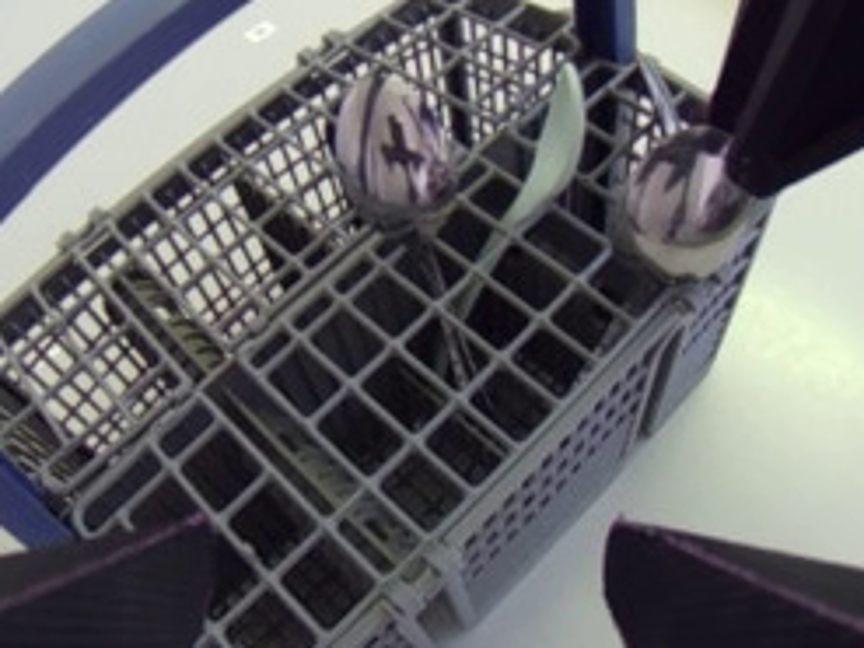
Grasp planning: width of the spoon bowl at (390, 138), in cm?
3.0 centimeters
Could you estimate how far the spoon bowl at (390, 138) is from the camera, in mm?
191 millimeters
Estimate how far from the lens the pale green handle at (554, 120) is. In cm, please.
18.5 centimeters
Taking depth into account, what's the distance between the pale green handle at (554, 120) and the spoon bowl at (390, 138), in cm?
4.0 centimeters
